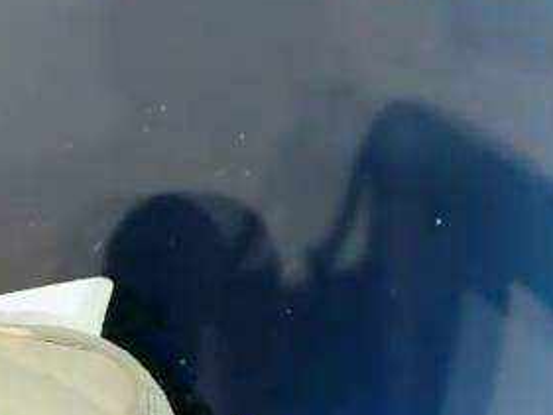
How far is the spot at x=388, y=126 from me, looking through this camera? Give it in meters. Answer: 0.195
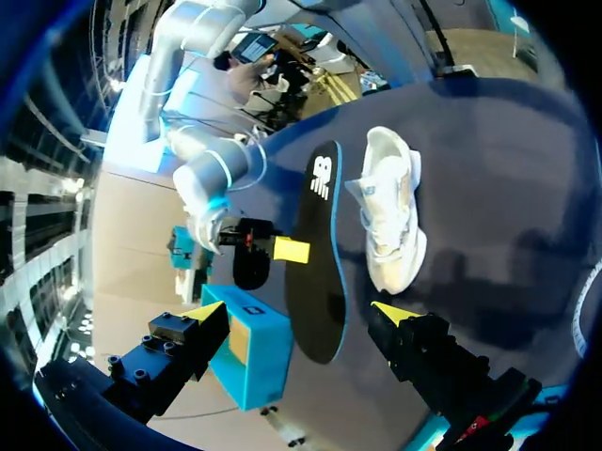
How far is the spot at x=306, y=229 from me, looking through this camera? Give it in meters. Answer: 0.228
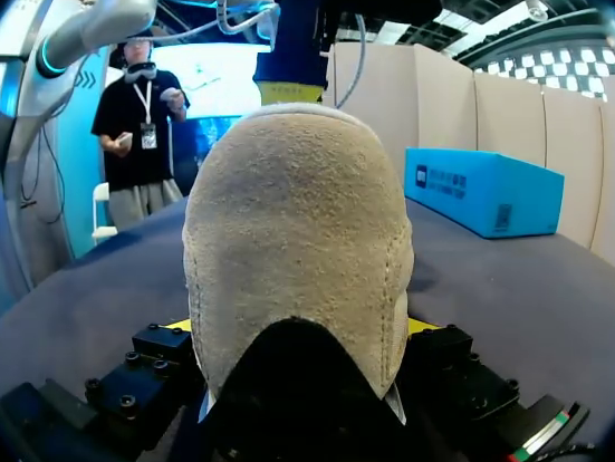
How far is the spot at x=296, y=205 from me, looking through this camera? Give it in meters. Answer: 0.062
